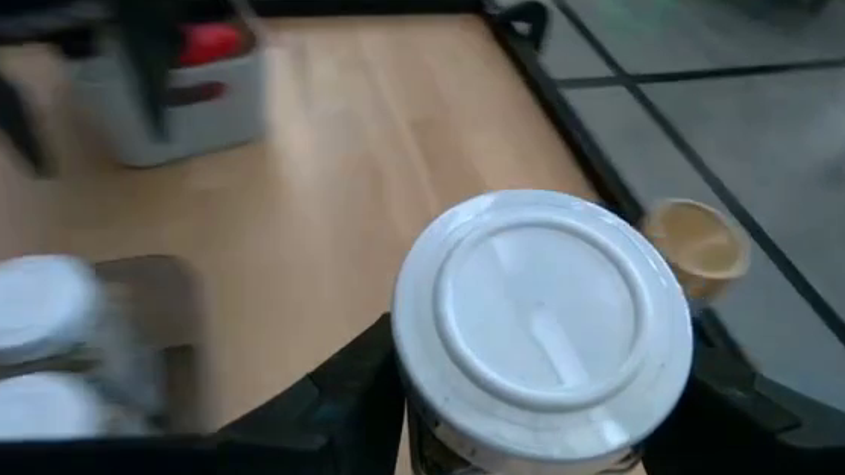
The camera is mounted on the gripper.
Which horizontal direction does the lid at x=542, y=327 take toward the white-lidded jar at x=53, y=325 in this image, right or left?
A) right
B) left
B
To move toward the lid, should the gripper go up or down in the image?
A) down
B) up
B
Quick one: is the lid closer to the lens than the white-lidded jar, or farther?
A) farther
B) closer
B
